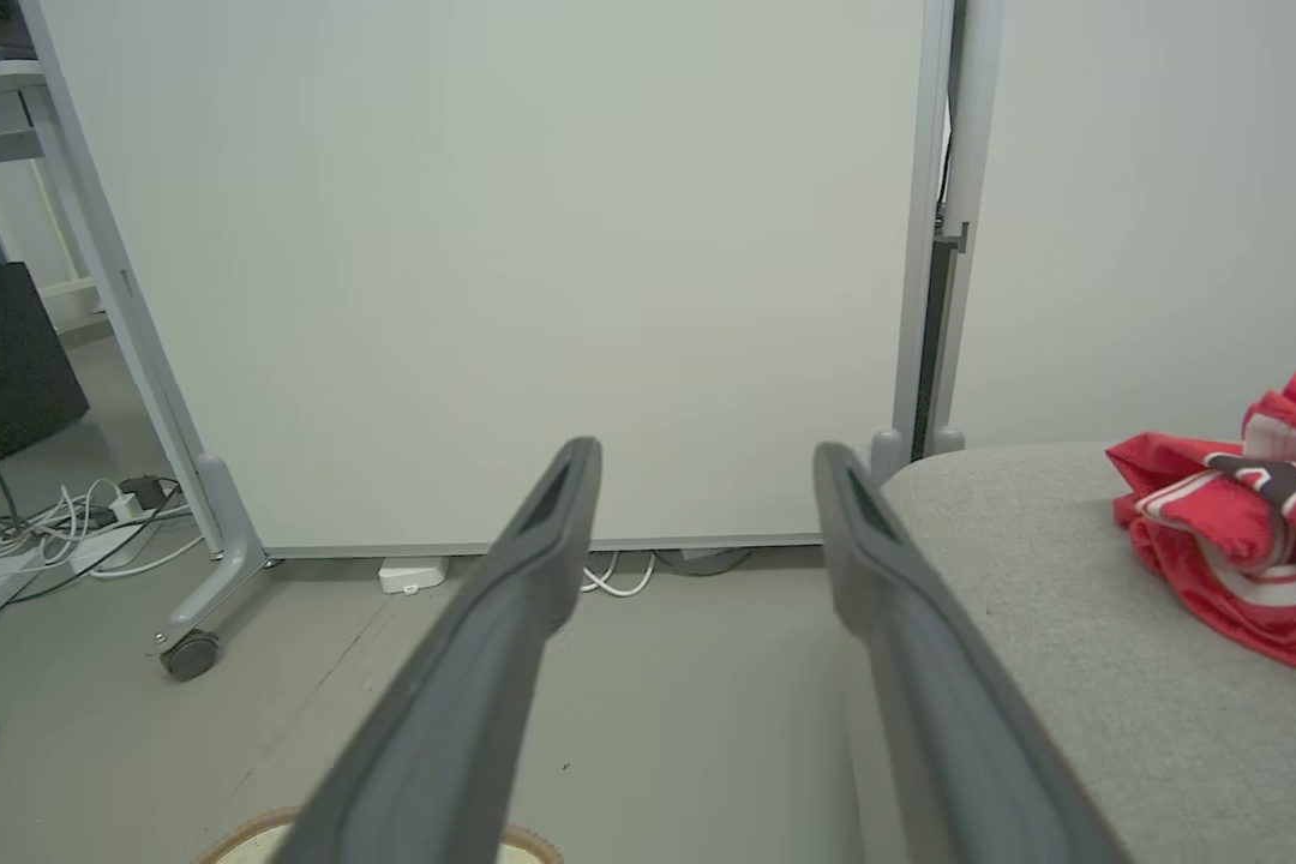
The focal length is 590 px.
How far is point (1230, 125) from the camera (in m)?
0.598
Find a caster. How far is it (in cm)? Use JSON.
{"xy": [192, 655], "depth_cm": 75.3}
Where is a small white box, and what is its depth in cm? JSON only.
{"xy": [406, 574], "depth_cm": 89.8}
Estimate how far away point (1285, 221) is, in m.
0.635
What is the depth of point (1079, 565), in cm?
33.7
